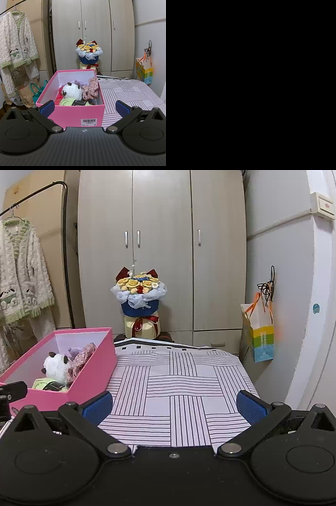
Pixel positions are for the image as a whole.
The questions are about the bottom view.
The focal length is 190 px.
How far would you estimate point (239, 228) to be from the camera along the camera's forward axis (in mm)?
1020

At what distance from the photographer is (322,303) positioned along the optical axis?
1.730ft

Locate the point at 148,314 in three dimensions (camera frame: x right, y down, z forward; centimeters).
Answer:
(-10.1, -11.8, 98.0)

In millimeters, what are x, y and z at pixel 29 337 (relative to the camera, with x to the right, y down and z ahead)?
(-1117, -29, 1268)

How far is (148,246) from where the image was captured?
1.054m

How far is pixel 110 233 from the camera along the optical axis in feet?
3.312

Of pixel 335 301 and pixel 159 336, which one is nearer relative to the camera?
pixel 335 301

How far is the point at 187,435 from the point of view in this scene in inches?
12.75

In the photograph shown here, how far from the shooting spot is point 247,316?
2.808 feet

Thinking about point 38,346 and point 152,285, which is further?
point 152,285

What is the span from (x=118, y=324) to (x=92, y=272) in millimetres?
377

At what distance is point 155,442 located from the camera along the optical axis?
30.9 centimetres

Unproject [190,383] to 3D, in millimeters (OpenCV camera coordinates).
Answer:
(57, 113, 473)

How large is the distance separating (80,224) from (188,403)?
1185 millimetres

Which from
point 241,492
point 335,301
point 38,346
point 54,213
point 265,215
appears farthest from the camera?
point 54,213

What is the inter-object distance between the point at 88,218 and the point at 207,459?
4.268ft

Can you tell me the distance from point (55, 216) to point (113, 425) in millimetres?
1432

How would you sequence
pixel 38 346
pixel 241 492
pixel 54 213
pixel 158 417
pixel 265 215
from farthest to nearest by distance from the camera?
pixel 54 213 → pixel 265 215 → pixel 38 346 → pixel 158 417 → pixel 241 492

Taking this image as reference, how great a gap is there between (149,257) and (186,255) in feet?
0.711

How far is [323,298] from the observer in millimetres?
520

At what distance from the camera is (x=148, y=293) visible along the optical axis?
89.8cm

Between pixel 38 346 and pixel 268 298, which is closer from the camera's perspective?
pixel 38 346

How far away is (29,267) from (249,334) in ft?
4.501
